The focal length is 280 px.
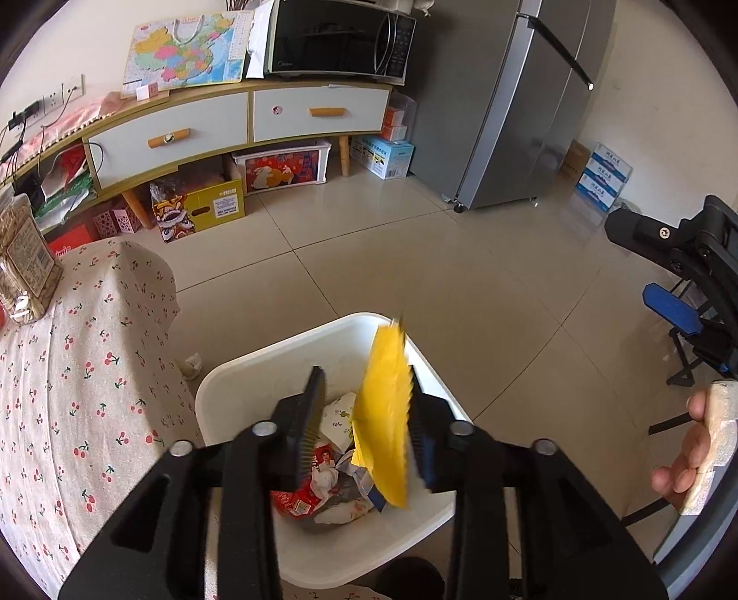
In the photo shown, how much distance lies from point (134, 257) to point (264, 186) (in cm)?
67.6

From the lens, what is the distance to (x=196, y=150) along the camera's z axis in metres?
0.607

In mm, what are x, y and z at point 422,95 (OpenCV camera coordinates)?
(226, -805, 859)

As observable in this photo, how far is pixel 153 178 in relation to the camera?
22.68 inches

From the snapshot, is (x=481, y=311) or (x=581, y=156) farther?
(x=581, y=156)

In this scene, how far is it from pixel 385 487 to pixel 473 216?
3.595 feet

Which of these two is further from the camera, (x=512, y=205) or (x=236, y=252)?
(x=512, y=205)

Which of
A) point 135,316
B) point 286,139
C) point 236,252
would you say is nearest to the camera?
point 135,316

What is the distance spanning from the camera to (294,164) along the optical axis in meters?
0.871

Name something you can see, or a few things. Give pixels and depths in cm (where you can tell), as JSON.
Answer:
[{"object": "bin", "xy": [240, 383], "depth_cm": 25.6}, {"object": "blurred yellow bag", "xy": [383, 416]}]

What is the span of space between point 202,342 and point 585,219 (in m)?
2.135

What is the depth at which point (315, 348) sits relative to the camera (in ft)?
0.957

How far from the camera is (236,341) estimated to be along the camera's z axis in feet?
1.775

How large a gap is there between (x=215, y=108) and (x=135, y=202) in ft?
1.204

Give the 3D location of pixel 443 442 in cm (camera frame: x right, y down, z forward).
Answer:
(2.3, 3.8, 7.1)

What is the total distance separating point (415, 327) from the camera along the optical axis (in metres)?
0.639

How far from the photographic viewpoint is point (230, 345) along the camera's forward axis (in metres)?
0.532

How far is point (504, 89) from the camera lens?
1.992 feet
